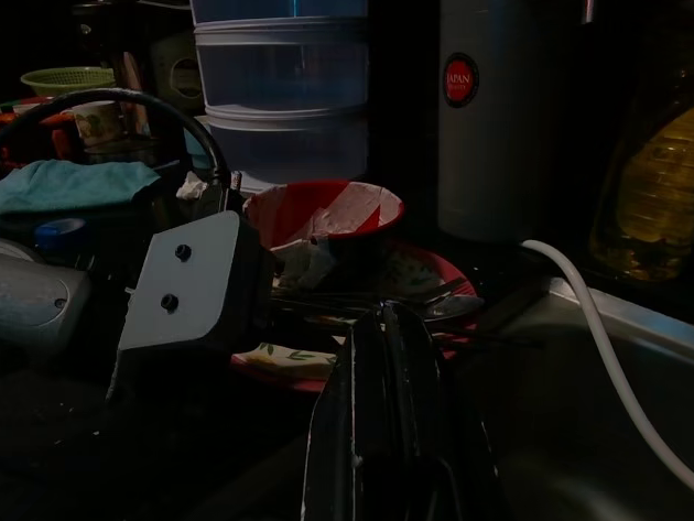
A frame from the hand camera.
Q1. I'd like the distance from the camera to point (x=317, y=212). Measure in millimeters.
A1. 428 millimeters

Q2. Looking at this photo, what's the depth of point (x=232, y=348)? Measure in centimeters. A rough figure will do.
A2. 16 centimeters

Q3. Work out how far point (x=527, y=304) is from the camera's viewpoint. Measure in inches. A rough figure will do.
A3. 16 inches

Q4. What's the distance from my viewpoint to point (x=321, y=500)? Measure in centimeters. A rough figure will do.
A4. 6 centimeters

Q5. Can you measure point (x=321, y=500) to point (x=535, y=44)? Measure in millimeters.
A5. 407 millimeters

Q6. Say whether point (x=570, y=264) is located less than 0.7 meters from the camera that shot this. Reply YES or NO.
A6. YES

